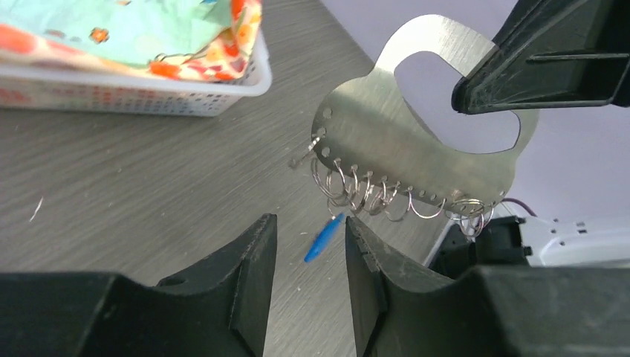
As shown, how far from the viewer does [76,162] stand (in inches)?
13.62

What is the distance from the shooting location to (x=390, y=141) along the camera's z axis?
0.491 feet

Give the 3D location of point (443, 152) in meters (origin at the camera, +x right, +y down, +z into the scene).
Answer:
(0.067, -0.014, 0.166)

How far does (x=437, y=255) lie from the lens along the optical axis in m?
0.556

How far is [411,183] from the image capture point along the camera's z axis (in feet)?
0.546

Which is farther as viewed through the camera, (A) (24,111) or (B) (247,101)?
(B) (247,101)

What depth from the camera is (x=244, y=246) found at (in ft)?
0.323

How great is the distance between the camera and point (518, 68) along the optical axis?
14.8 centimetres

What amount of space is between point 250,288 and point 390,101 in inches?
3.85

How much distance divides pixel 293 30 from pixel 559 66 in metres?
0.570

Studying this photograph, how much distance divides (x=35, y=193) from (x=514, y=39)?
0.415m

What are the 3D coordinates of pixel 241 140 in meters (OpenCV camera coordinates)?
(-0.107, -0.059, 0.468)

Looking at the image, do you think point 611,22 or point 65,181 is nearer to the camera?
point 611,22

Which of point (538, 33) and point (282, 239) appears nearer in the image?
point (538, 33)

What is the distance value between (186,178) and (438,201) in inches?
12.58

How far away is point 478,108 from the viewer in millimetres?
153

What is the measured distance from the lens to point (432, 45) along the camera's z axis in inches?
5.39
